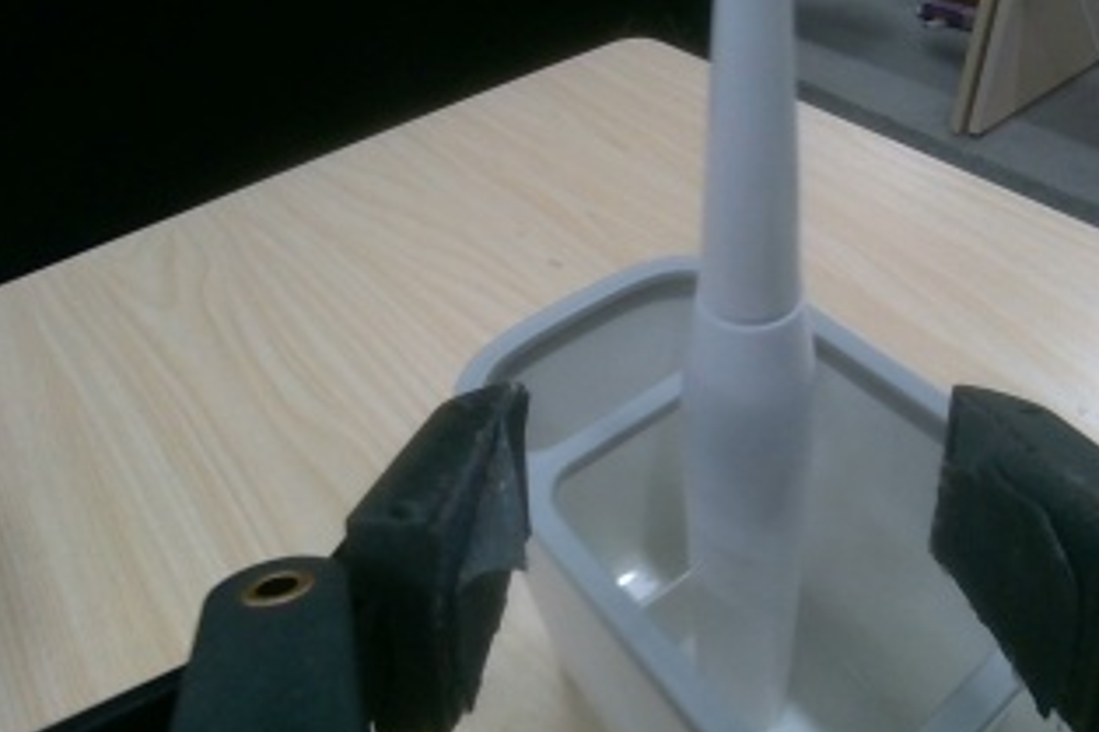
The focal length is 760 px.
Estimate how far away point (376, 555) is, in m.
0.067
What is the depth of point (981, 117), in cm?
168.6
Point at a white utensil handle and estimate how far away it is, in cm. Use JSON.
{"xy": [747, 425], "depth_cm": 12.0}
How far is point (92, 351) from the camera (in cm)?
33.8
